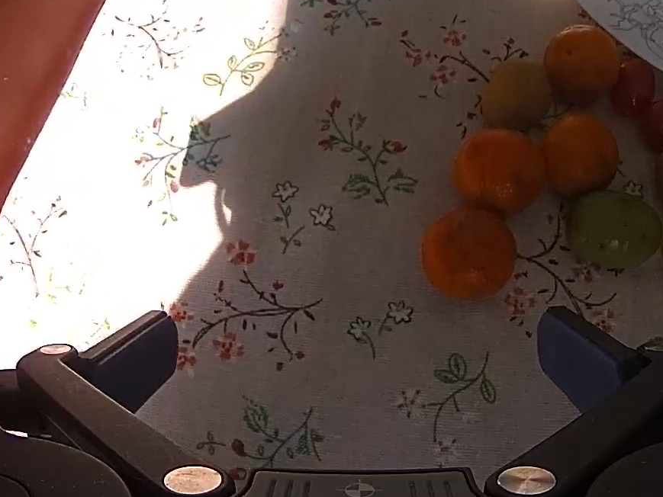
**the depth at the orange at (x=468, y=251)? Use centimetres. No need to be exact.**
It's roughly 18 centimetres from the lens.

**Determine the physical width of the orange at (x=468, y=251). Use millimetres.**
I'd estimate 32 millimetres.

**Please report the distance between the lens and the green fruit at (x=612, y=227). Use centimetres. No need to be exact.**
Its depth is about 18 centimetres.

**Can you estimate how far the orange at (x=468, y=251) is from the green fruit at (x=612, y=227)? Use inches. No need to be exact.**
Approximately 2 inches.

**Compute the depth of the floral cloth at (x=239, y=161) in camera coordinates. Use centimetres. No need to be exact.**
The depth is 23 centimetres.

